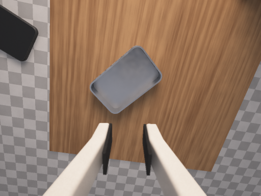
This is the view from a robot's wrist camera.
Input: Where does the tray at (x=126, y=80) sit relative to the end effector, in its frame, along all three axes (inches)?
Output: Left by 0.2 inches / up by 0.3 inches / forward by 6.7 inches.
